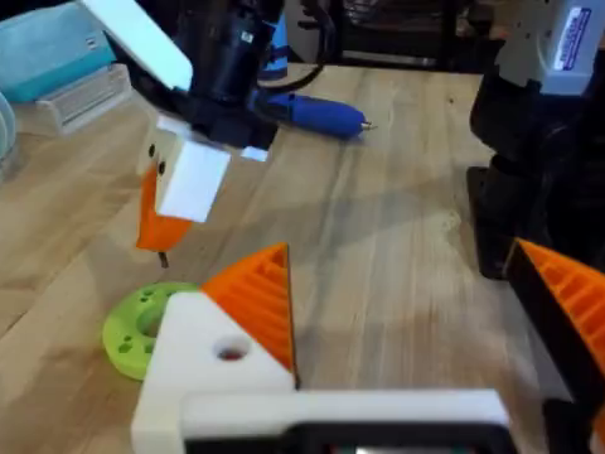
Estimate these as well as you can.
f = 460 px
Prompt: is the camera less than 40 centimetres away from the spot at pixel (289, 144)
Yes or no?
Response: no

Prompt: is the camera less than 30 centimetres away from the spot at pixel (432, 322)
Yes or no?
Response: no

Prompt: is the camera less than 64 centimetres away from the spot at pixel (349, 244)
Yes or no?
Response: yes

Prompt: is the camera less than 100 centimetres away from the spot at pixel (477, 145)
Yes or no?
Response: yes

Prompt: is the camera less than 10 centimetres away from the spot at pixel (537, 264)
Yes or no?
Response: no

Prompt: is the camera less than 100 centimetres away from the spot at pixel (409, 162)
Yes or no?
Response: yes

